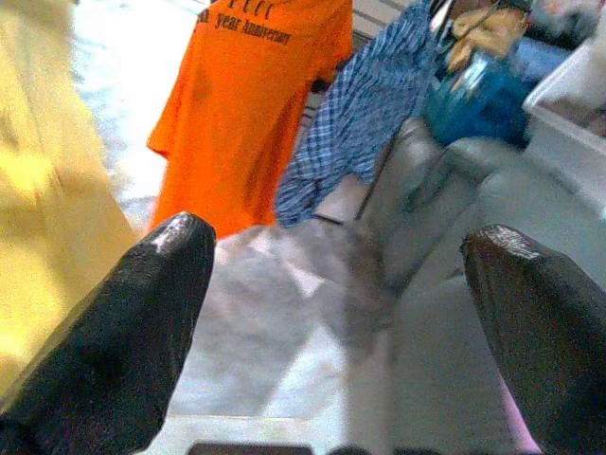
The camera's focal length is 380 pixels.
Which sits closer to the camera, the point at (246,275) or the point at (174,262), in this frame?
The point at (174,262)
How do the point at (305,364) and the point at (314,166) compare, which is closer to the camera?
The point at (314,166)
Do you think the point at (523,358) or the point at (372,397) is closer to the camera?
The point at (523,358)
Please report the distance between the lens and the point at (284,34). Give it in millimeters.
~676 mm
